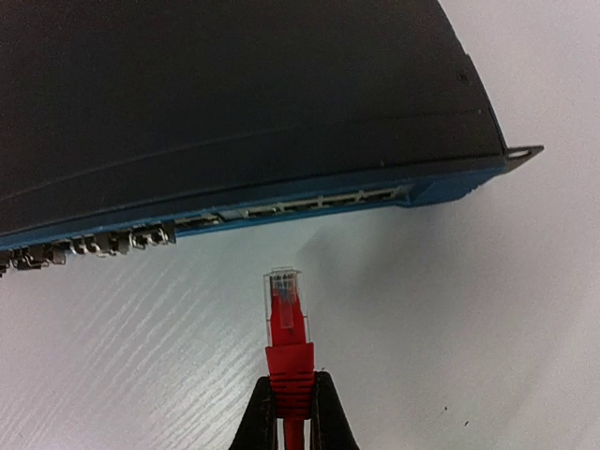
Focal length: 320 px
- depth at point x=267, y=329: 12 centimeters.
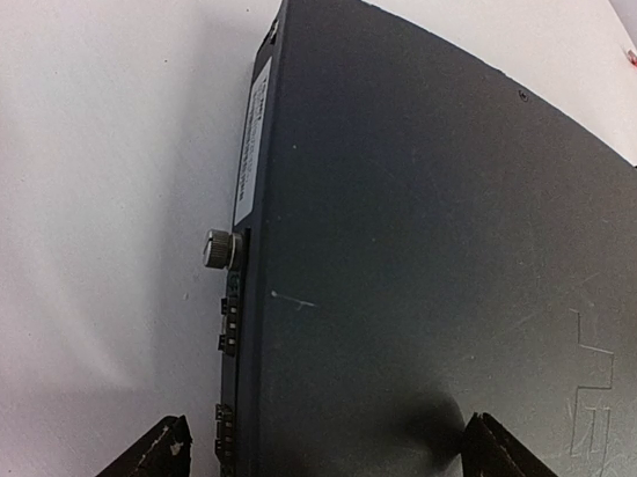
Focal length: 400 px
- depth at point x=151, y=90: 12 centimeters.
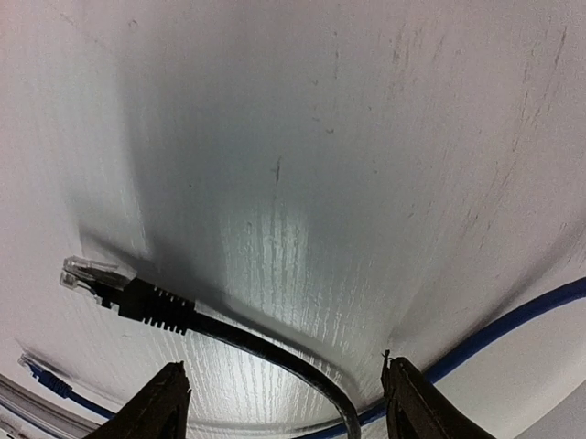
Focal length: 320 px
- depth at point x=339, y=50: 5 centimeters.
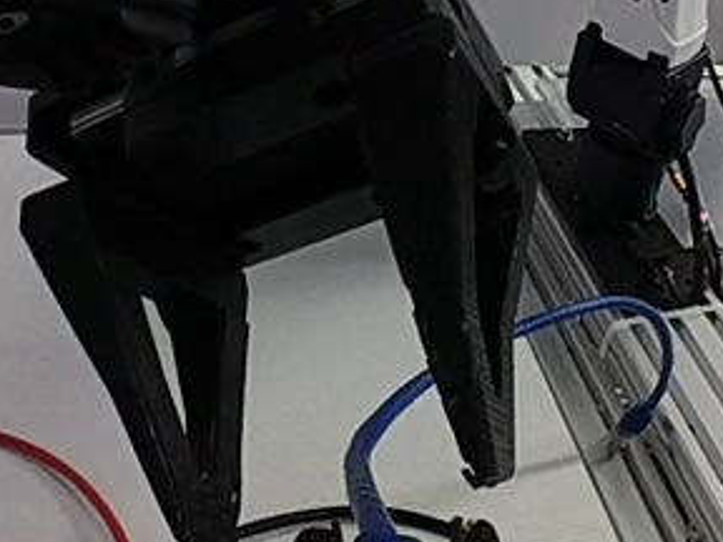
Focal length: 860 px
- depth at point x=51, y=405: 44 centimeters.
